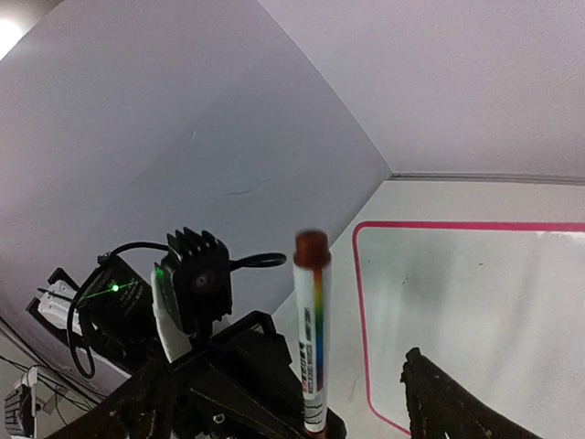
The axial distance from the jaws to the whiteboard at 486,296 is 0.11 metres.
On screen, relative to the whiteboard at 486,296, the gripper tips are lower.
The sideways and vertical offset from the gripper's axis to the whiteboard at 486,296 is 0.16 metres right and 0.07 metres down.
